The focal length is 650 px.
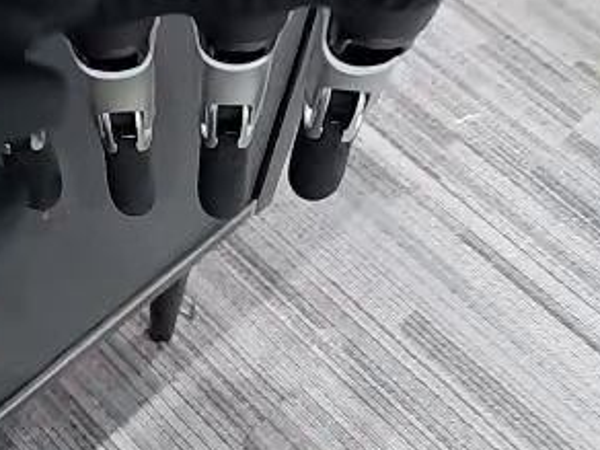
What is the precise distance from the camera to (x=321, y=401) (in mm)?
613

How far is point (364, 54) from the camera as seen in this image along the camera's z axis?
0.117 m

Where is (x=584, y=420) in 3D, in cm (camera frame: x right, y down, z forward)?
(26.8, 18.9, 66.3)

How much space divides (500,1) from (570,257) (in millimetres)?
361

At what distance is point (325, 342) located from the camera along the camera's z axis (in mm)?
648

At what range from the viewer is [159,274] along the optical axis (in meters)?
0.374

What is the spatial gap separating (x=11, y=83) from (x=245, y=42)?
60 mm

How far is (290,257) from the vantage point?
692 mm

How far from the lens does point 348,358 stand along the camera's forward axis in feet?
2.111

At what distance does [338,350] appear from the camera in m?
0.646

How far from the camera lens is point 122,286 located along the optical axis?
0.347m

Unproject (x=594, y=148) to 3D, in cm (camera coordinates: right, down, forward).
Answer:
(32.3, -7.6, 84.9)

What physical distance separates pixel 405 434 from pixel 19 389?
40.7 centimetres

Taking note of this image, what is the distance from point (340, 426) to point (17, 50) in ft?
1.920

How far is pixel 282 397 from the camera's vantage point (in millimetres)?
606

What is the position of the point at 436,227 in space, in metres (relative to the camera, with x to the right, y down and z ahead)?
(0.141, 0.006, 0.749)

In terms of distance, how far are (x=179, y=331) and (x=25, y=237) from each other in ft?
1.259
